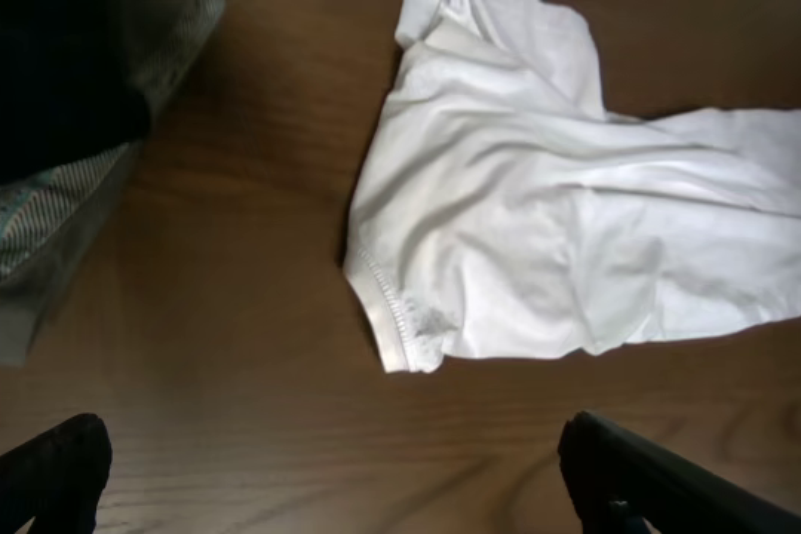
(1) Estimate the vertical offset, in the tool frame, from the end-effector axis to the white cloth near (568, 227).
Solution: down: 6.5 cm
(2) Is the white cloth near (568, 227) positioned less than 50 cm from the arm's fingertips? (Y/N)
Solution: Y
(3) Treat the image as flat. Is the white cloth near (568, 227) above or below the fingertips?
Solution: above
